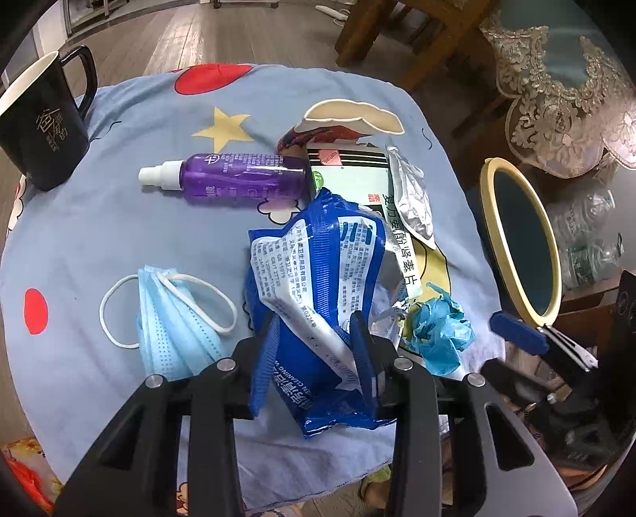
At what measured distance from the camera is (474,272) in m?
0.213

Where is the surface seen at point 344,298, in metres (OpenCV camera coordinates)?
(0.016, 0.020, 0.129)

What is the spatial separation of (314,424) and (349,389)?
3.1 centimetres

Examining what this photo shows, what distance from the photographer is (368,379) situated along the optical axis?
7.4 cm

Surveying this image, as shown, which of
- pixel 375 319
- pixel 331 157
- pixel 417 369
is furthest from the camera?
pixel 331 157

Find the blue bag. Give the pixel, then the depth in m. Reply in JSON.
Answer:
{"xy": [318, 286], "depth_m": 0.120}

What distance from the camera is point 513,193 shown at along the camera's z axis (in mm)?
313

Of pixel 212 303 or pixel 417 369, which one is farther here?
pixel 212 303

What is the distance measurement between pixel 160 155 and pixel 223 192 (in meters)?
0.076

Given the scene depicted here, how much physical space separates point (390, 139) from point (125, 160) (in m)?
0.263

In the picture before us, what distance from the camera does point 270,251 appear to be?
118 mm

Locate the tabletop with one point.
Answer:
[99,223]

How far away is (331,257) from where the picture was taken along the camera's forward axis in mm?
121

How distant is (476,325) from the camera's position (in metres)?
0.203

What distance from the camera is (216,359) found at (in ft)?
0.387

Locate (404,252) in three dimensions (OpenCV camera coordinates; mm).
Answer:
(67, -6, 173)

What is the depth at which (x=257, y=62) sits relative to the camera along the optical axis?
1.812ft

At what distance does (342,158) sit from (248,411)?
168 millimetres
